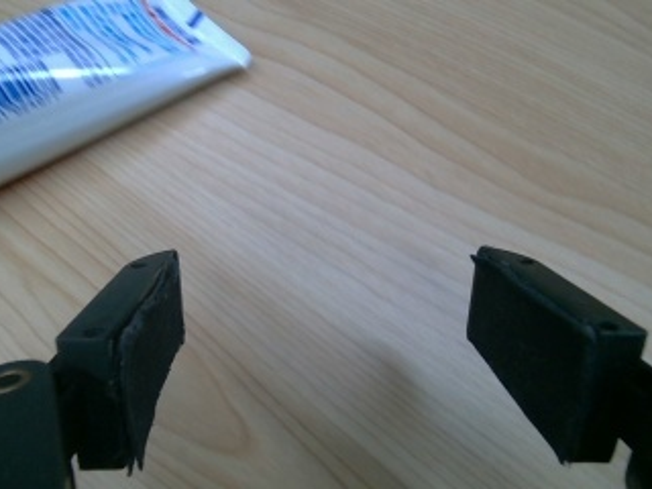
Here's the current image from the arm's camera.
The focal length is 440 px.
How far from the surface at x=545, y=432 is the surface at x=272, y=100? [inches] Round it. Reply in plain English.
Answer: About 5 in apart.
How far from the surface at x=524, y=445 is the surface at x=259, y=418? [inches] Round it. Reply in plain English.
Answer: About 3 in apart.
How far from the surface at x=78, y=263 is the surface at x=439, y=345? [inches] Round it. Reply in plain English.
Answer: About 4 in apart.
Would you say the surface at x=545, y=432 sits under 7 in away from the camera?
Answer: yes
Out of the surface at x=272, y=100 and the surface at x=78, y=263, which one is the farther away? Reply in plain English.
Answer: The surface at x=272, y=100 sits farther back.
